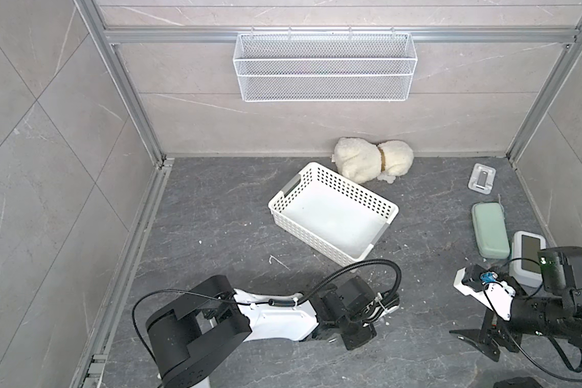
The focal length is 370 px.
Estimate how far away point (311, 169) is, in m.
1.105
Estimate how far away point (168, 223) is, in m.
1.071
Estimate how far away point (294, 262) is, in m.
0.982
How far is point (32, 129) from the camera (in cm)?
72.8
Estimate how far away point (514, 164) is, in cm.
128.5
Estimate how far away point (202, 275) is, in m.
0.970
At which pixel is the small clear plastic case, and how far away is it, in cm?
(483, 175), 115.9 cm
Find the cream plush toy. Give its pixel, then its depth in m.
(360, 160), 1.088 m
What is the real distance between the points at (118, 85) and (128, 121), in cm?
11.5
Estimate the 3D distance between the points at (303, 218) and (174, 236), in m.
0.365
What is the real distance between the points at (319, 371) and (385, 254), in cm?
34.6
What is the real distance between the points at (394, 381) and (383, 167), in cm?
57.5
